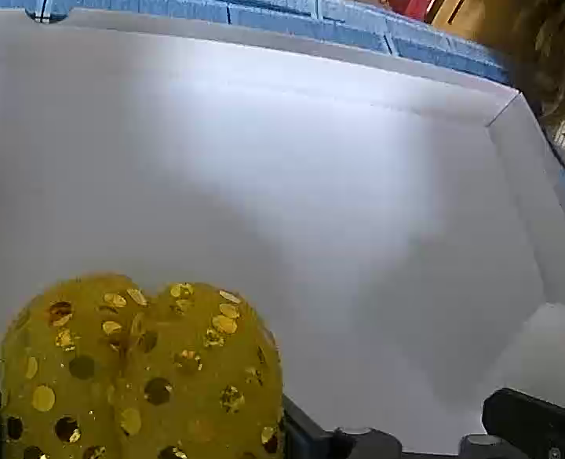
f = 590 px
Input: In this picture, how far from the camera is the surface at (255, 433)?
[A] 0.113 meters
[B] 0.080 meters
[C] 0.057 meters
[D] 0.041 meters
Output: A
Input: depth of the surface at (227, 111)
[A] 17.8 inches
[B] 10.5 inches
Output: B
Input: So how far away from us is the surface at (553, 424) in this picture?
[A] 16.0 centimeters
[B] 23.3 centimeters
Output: A
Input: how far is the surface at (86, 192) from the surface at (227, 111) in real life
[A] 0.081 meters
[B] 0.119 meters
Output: A
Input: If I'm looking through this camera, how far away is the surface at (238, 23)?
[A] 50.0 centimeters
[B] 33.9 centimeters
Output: B
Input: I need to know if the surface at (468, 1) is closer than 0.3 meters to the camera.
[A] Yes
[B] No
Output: B
